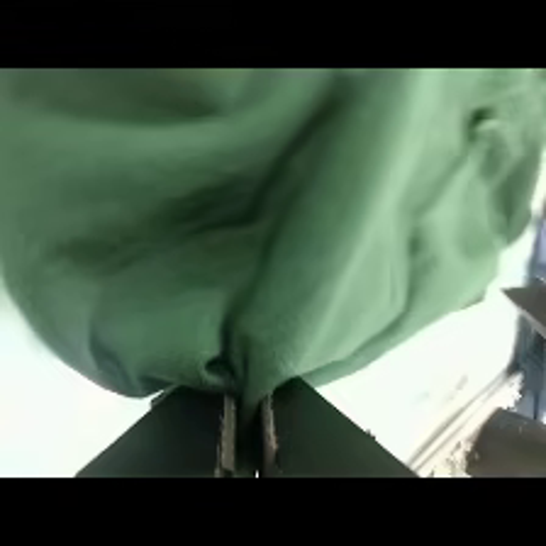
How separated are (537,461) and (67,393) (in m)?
0.450

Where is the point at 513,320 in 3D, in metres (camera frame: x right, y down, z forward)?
(0.266, 0.039, 0.601)

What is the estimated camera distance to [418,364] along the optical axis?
431 millimetres

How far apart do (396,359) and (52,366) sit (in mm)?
266

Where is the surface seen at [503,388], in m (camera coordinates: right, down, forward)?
(0.266, 0.114, 0.626)

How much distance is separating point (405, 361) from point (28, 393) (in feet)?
0.950

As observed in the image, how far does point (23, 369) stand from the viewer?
18.1 cm

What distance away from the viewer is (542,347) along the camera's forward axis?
662 millimetres

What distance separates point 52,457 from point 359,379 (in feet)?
0.697

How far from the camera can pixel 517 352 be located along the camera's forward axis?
646 mm

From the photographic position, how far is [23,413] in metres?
0.185

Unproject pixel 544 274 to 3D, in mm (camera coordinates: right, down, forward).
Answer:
(304, -9, 613)

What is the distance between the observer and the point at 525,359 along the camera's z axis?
66.7 centimetres

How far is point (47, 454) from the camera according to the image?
0.195m

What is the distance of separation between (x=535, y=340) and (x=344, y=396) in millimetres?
410

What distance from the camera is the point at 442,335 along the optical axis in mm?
456

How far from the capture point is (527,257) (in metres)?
0.584
